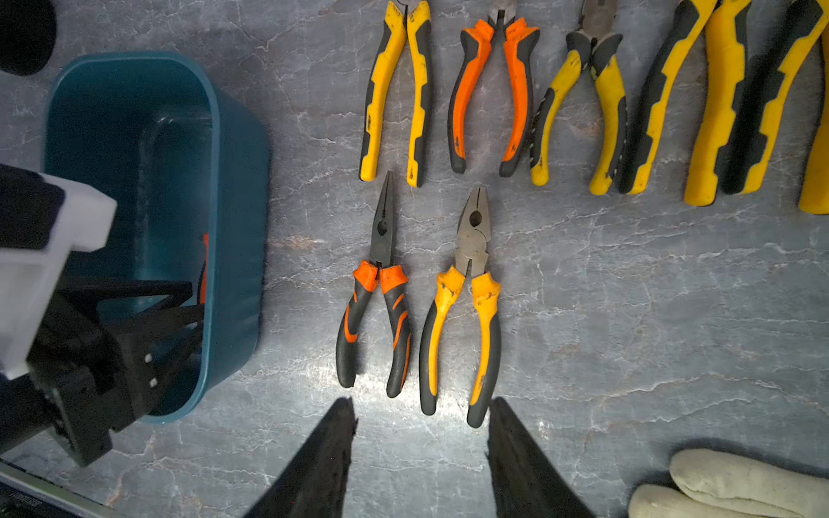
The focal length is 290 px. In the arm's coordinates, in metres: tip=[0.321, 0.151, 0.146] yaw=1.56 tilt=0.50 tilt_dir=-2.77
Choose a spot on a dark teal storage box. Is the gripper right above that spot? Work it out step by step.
Dark teal storage box: at (148, 134)
Where the gripper would land: (453, 320)
Error right in the image: about -0.292 m
Error up in the image: about 0.154 m
Image right, in the arm's axes = (cos(yaw), sin(yaw)) = (cos(1.56), sin(1.56)) = (0.011, 1.000)
Image up, in the arm's axes = (-sin(yaw), cos(yaw)) = (-1.000, 0.011)
Move = error right * image right + error up * image up = -0.292 * (0.011, 1.000) + 0.154 * (-1.000, 0.011) = (-0.157, -0.290) m
Target = tip + move = (0.321, 0.151) + (-0.157, -0.290) = (0.164, -0.139) m
Distance to move = sqrt((-0.157)^2 + (-0.290)^2) = 0.330 m
Lined up (within 0.02 m)? 0.330 >= 0.02, so no
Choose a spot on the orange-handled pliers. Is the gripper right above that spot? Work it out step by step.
Orange-handled pliers: at (522, 36)
Where the gripper would land: (453, 320)
Error right in the image: about 0.047 m
Error up in the image: about 0.185 m
Image right, in the arm's axes = (cos(yaw), sin(yaw)) = (cos(1.56), sin(1.56)) = (0.011, 1.000)
Image up, in the arm's axes = (-sin(yaw), cos(yaw)) = (-1.000, 0.011)
Move = error right * image right + error up * image up = 0.047 * (0.011, 1.000) + 0.185 * (-1.000, 0.011) = (-0.184, 0.049) m
Target = tip + move = (0.321, 0.151) + (-0.184, 0.049) = (0.137, 0.200) m
Distance to move = sqrt((-0.184)^2 + 0.049^2) = 0.190 m
Lined up (within 0.02 m)? 0.190 >= 0.02, so no
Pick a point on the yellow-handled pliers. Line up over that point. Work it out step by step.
Yellow-handled pliers: at (473, 227)
Where the gripper would land: (453, 320)
Error right in the image: about 0.015 m
Error up in the image: about 0.067 m
Image right, in the arm's axes = (cos(yaw), sin(yaw)) = (cos(1.56), sin(1.56)) = (0.011, 1.000)
Image up, in the arm's axes = (-sin(yaw), cos(yaw)) = (-1.000, 0.011)
Move = error right * image right + error up * image up = 0.015 * (0.011, 1.000) + 0.067 * (-1.000, 0.011) = (-0.067, 0.016) m
Target = tip + move = (0.321, 0.151) + (-0.067, 0.016) = (0.254, 0.167) m
Distance to move = sqrt((-0.067)^2 + 0.016^2) = 0.069 m
Lined up before the move (within 0.02 m)? 0.069 >= 0.02, so no
